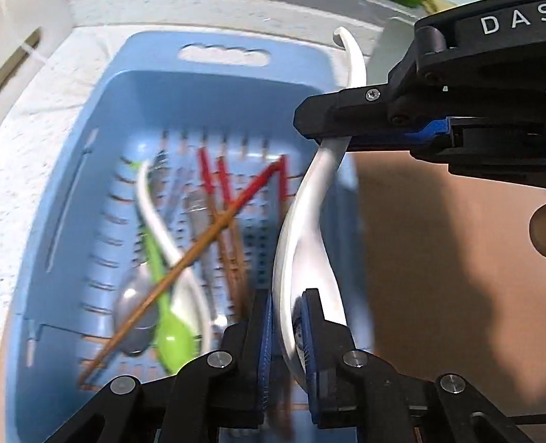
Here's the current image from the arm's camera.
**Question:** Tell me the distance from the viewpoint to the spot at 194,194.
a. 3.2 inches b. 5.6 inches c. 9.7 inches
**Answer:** c

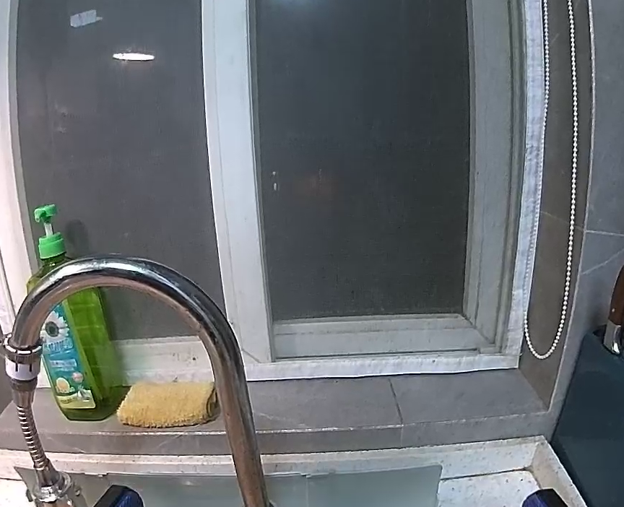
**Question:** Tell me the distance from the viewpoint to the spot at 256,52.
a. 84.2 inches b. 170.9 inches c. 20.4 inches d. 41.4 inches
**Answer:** c

